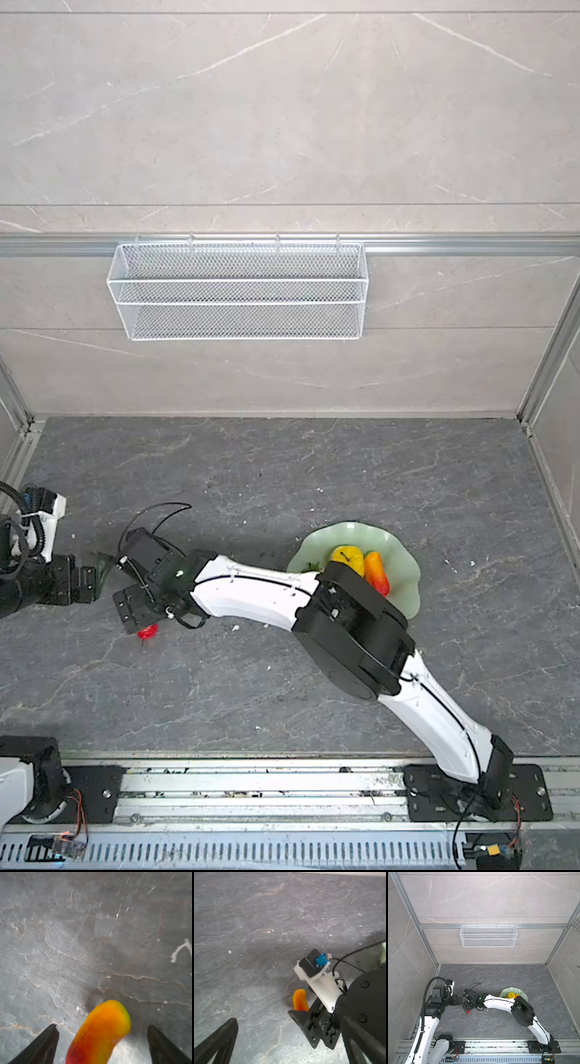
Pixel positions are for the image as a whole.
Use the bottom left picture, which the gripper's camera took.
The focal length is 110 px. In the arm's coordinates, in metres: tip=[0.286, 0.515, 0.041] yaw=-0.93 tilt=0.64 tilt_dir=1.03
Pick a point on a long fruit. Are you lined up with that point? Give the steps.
Long fruit: at (99, 1038)
Where the gripper would land if lowered straight down: (106, 1029)
Error right in the image ≈ -0.002 m
Error up in the image ≈ -0.001 m
Image right, in the arm's axes = (cos(yaw), sin(yaw)) = (cos(-0.93), sin(-0.93)) = (0.598, -0.802)
Image up, in the arm's axes = (-sin(yaw), cos(yaw)) = (0.802, 0.598)
Move = error right × image right + error up × image up = -0.002 × (0.598, -0.802) + (-0.001) × (0.802, 0.598) = (-0.002, 0.001) m
New position = tip + move = (0.286, 0.515) + (-0.002, 0.001) = (0.284, 0.516) m
Distance to move = √((-0.002)² + 0.001²) = 0.002 m
Lined up (within 0.02 m)? 0.002 < 0.02, so yes
